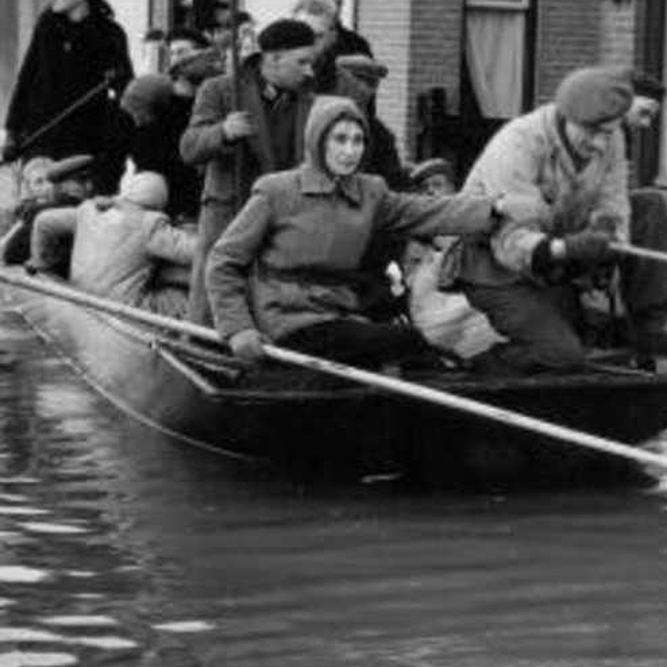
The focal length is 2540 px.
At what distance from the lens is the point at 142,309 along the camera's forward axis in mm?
10943

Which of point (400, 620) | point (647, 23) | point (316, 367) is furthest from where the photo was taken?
point (647, 23)

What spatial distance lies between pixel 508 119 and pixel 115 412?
32.7 ft

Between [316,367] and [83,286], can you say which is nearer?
[316,367]

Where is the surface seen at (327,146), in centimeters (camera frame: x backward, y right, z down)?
(-955, -2, -70)

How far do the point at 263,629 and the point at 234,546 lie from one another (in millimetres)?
1240

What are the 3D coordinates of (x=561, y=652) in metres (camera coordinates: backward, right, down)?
(-7.09, 0.63, 0.89)

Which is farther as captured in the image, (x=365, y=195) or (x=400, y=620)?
(x=365, y=195)

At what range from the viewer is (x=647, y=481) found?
9.91m

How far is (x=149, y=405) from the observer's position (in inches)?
422

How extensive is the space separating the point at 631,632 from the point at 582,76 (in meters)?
2.95

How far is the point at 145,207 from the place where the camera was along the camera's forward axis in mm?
11652

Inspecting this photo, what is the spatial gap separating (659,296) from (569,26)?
10.4m

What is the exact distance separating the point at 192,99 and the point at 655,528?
4.79m

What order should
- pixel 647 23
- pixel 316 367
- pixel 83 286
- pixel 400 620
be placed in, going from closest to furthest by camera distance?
pixel 400 620 < pixel 316 367 < pixel 83 286 < pixel 647 23

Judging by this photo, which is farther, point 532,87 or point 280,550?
point 532,87

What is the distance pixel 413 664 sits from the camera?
22.7 feet

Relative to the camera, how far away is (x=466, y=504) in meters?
9.45

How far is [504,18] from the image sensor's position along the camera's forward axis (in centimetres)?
2072

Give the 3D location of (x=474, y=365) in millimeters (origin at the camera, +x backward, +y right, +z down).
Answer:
(-9915, 550, 124)

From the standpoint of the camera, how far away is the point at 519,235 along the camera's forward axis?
9533 mm

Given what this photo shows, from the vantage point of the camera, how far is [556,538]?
8.80 metres

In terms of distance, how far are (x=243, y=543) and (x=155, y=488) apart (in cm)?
105
